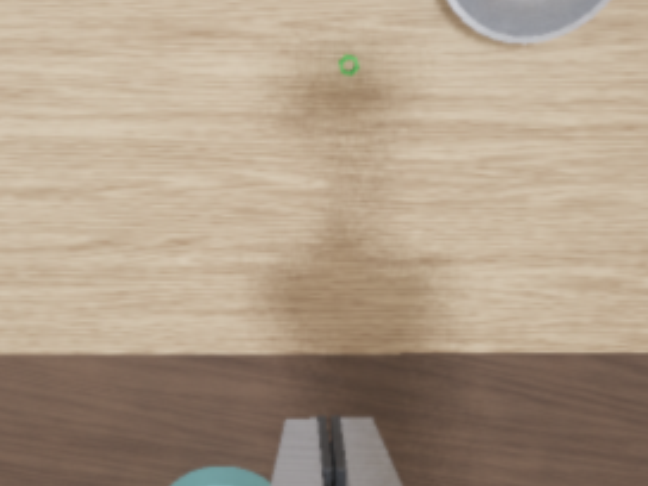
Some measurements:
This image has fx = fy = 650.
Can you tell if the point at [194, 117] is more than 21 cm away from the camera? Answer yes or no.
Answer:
Yes
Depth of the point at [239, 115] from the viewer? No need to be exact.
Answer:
35 cm
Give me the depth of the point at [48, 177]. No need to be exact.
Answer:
35 cm
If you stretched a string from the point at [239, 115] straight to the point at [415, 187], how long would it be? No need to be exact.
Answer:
11 cm
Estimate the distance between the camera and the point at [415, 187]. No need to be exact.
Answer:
37 cm
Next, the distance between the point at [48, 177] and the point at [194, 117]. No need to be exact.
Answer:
9 cm
